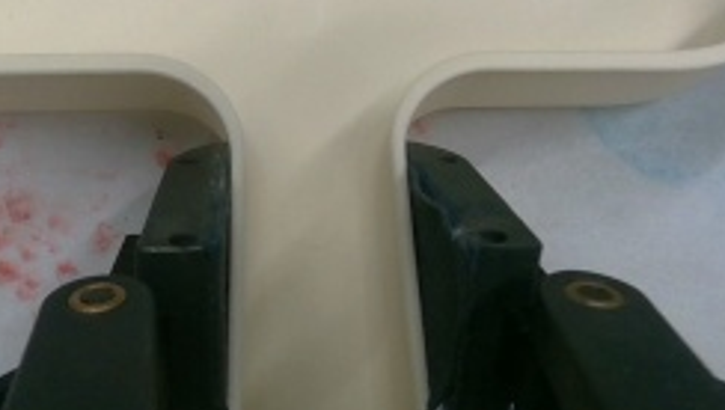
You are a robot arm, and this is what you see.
(1) How far is the surface at (527,206) from where the picture was taken? (Unit: millimetres) Return JSON.
Solution: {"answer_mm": 118}
(2) What is the distance between the camera and the surface at (34,114)? (Unit: millimetres) Return JSON.
Solution: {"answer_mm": 111}
(3) Hey, which is nearer the camera, the surface at (717,135) or the surface at (411,363)? Return JSON.
Solution: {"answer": "surface at (411,363)"}
(4) Who is nearer to the camera, the surface at (316,259) or the surface at (589,135)? Return JSON.
Solution: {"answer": "surface at (316,259)"}
(5) how far is it the surface at (411,363) to the surface at (527,206)
(Unit: millimetres) Return JSON.
Solution: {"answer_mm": 41}
(6) the surface at (696,209) further than 50 mm from cam
Return JSON.
Solution: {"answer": true}
